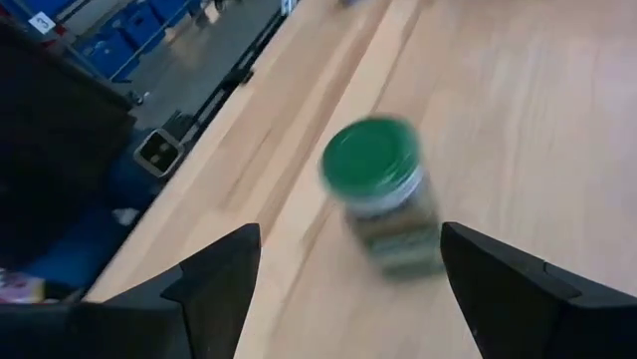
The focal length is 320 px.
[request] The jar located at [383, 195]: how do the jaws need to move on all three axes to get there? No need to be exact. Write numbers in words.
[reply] fifteen millimetres to the right; five millimetres up; twenty-three millimetres forward
